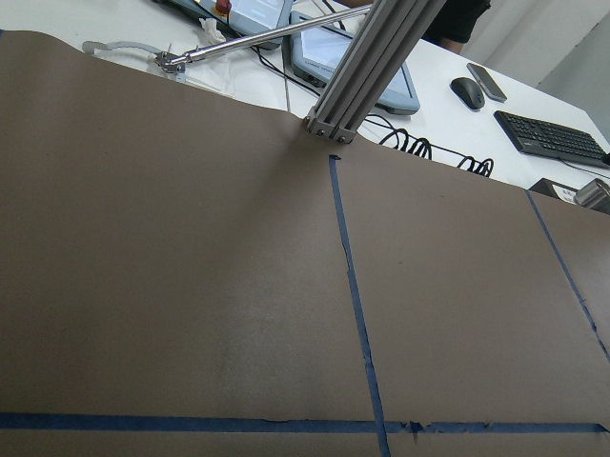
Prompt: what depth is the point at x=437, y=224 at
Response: ~24 in

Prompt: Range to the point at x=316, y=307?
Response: ~17 in

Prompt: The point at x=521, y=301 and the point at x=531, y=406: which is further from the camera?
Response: the point at x=521, y=301

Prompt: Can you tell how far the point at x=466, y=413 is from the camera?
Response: ~17 in

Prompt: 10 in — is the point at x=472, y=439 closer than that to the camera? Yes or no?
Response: no

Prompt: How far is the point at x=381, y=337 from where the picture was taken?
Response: ~18 in

